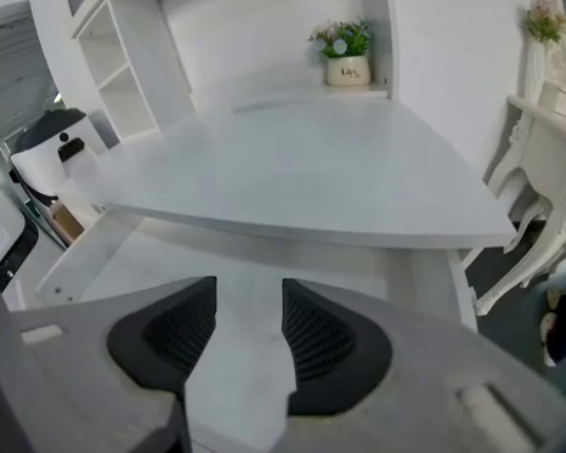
> Depth reading at the white drawer floor @ (159, 253)? A rough figure will do.
295mm
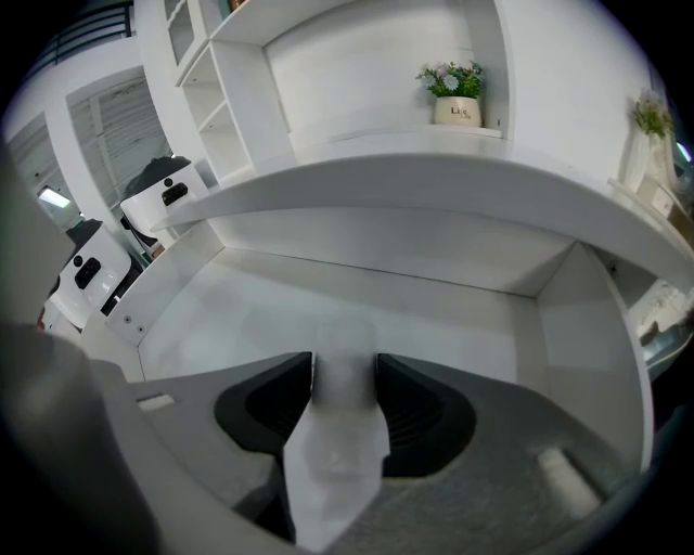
> Depth reading at the pale drawer floor @ (434, 314)? A rough figure will do.
129mm
